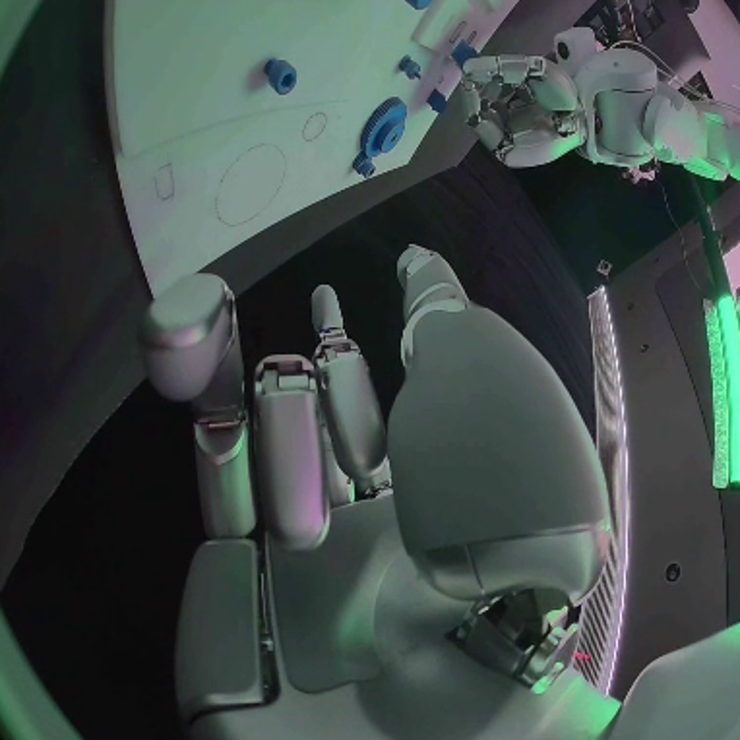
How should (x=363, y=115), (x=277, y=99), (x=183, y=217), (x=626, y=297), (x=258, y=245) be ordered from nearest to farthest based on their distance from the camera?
(x=277, y=99) < (x=183, y=217) < (x=363, y=115) < (x=258, y=245) < (x=626, y=297)

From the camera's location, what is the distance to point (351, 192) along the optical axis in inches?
12.95

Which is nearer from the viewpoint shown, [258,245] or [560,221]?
[258,245]

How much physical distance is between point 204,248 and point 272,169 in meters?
0.072

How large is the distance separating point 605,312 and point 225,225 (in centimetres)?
287.4

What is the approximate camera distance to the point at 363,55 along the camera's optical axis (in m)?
0.131

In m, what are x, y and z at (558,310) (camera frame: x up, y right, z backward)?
(0.376, 1.565, -1.777)

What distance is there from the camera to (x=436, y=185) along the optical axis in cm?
126.9

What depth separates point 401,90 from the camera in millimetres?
201

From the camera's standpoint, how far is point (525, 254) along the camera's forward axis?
1662 mm

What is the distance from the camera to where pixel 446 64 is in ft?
0.668

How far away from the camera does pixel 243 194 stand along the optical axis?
0.546 feet

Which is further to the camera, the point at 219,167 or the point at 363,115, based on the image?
the point at 363,115

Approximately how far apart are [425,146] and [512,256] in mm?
1524

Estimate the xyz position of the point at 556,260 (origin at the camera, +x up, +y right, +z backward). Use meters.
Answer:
(0.779, 1.681, -1.875)

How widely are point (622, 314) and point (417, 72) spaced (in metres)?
2.689

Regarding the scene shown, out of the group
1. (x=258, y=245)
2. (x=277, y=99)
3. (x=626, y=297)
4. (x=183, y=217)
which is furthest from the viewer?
(x=626, y=297)

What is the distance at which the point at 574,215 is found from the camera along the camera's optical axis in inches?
68.58

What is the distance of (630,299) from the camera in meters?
1.578

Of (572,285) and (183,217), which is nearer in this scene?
(183,217)

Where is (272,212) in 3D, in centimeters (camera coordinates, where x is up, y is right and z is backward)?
(11.3, -9.2, -21.3)

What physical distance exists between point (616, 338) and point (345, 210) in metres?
2.560

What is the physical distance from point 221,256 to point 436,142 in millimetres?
425
